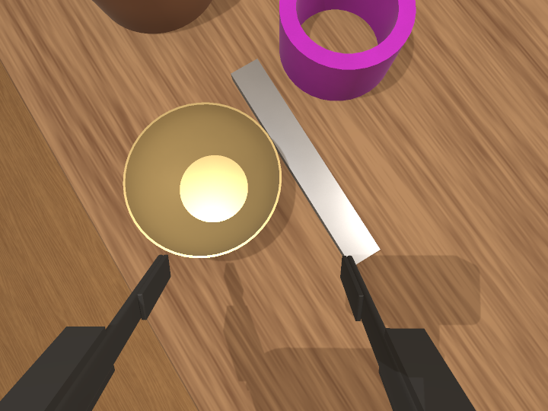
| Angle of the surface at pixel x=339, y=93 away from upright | 0° |
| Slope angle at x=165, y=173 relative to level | 48° |
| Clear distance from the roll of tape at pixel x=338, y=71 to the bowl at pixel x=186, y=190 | 2.3 in |
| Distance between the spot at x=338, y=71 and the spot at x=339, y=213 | 4.2 in |
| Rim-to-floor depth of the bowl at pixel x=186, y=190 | 1.6 in |
